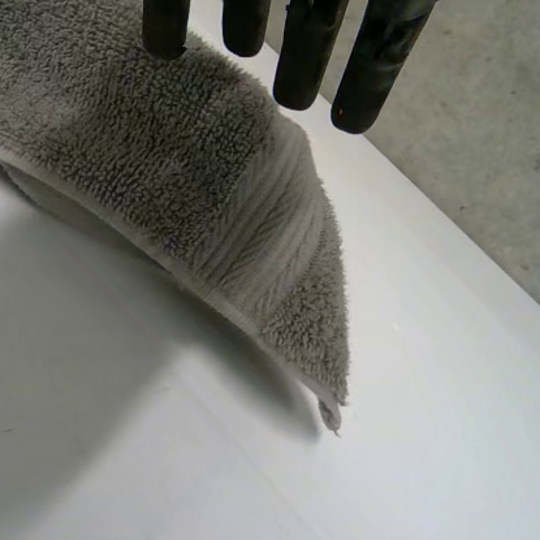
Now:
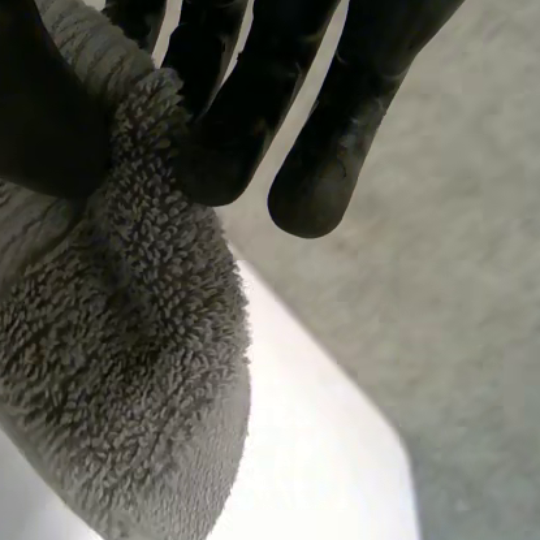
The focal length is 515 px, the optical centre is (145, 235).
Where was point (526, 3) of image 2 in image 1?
out of view
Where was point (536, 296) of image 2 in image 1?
out of view
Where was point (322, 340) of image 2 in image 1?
[513, 271]
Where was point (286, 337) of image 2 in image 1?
[477, 267]
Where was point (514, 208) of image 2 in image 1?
out of view
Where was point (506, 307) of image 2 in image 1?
out of view
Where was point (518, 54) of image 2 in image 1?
out of view
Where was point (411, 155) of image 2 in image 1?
out of view
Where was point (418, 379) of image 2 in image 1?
out of view
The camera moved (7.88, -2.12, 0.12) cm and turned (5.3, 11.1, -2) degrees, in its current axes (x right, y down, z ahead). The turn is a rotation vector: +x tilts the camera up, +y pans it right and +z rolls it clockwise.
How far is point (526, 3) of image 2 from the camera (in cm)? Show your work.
Match in image 1: out of view, so can't triangulate
Estimated depth ≈ 51.7 cm
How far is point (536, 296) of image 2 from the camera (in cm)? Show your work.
Match in image 1: out of view, so can't triangulate
Estimated depth ≈ 56.1 cm
